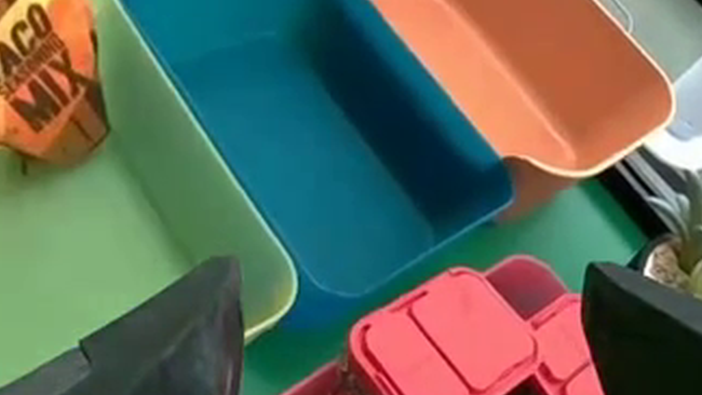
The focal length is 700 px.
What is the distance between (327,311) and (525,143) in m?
0.206

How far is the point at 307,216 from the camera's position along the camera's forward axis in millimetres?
375

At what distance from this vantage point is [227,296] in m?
0.094

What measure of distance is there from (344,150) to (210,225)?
12.1cm

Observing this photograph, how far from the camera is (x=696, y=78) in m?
1.983

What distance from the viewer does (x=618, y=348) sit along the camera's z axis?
3.75 inches

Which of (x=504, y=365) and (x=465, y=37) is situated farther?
(x=465, y=37)

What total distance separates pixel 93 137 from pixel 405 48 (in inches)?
6.37

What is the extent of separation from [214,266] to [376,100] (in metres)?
0.299

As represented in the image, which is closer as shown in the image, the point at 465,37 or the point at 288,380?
the point at 288,380

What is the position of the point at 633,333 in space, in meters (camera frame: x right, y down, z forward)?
(0.037, 0.018, 0.091)

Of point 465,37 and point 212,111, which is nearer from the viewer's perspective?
point 212,111

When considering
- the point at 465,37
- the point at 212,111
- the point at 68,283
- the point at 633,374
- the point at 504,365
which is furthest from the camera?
the point at 465,37

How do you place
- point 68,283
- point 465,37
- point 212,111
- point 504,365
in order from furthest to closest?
1. point 465,37
2. point 212,111
3. point 68,283
4. point 504,365

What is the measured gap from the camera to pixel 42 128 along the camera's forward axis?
0.300m

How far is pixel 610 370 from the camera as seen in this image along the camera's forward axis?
99 millimetres

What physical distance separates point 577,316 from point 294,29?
233 mm

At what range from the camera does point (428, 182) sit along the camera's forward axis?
1.282ft

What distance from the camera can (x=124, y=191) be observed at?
1.117 ft

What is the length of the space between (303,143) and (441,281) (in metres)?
0.159

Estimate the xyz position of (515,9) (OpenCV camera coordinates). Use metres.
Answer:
(0.111, -0.127, 0.470)

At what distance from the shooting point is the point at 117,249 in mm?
326

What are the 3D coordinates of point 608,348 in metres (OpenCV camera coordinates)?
(0.036, 0.021, 0.099)
